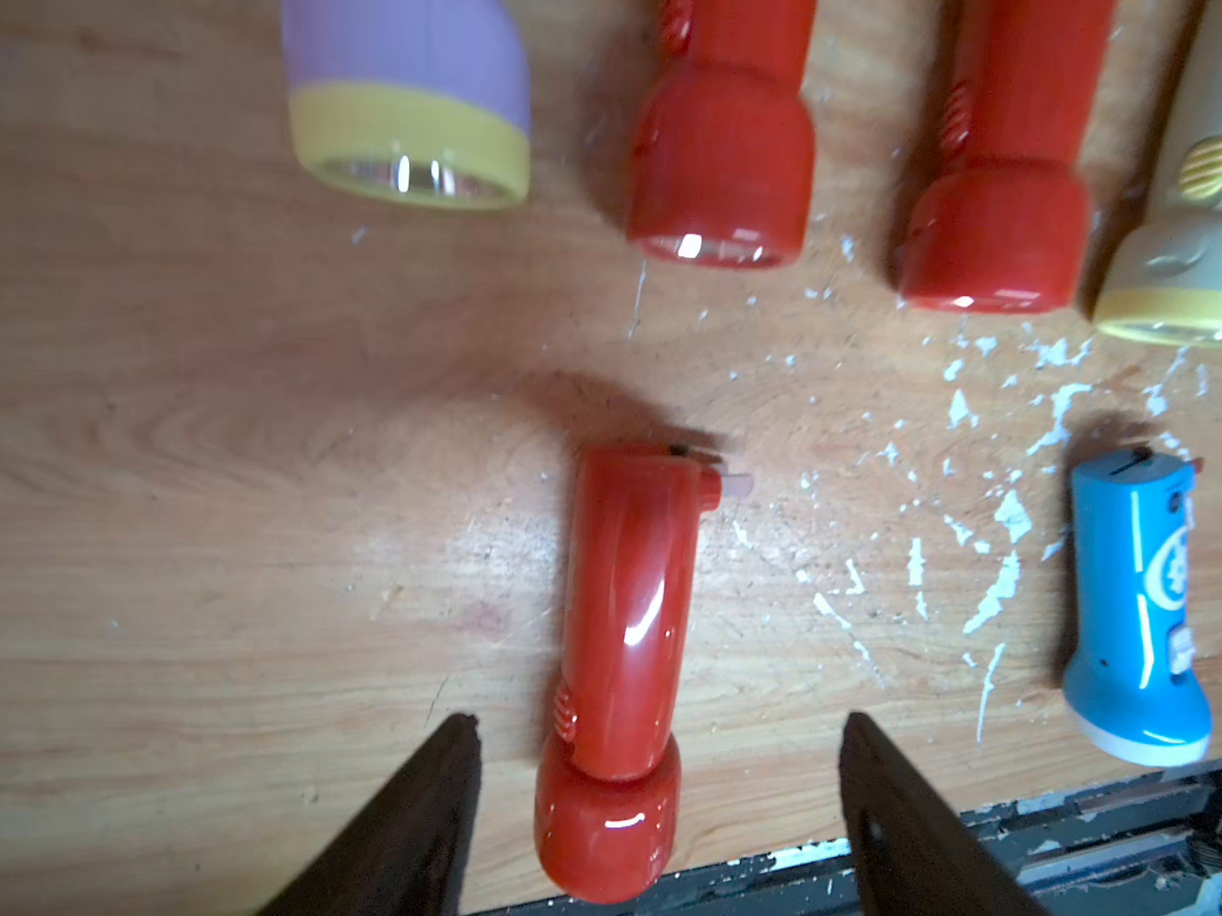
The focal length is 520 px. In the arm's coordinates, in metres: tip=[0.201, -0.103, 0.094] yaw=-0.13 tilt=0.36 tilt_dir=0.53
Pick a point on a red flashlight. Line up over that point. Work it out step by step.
Red flashlight: at (619, 605)
Where the gripper would land: (607, 608)
Offset right in the picture ≈ 0.003 m
Offset up in the picture ≈ 0.000 m
Picture right, in the arm's axes = (cos(yaw), sin(yaw)) = (cos(-0.13), sin(-0.13)) = (0.992, -0.130)
Picture up, in the arm's axes = (-sin(yaw), cos(yaw)) = (0.130, 0.992)
Move = offset right · picture right + offset up · picture up = 0.003 · (0.992, -0.130) + 0.000 · (0.130, 0.992) = (0.003, 0.000) m
Target = tip + move = (0.201, -0.103) + (0.003, 0.000) = (0.204, -0.103) m
Distance to move = √(0.003² + 0.000²) = 0.003 m
Lined up to begin with (within 0.02 m)? 0.003 < 0.02, so yes
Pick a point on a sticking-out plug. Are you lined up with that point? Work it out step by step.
Sticking-out plug: at (734, 483)
Where the gripper would land: (607, 608)
Offset right in the picture ≈ 0.051 m
Offset up in the picture ≈ 0.017 m
Picture right, in the arm's axes = (cos(yaw), sin(yaw)) = (cos(-0.13), sin(-0.13)) = (0.992, -0.130)
Picture up, in the arm's axes = (-sin(yaw), cos(yaw)) = (0.130, 0.992)
Move = offset right · picture right + offset up · picture up = 0.051 · (0.992, -0.130) + 0.017 · (0.130, 0.992) = (0.053, 0.010) m
Target = tip + move = (0.201, -0.103) + (0.053, 0.010) = (0.254, -0.093) m
Distance to move = √(0.053² + 0.010²) = 0.054 m
Lined up (within 0.02 m)? 0.054 ≥ 0.02, so no
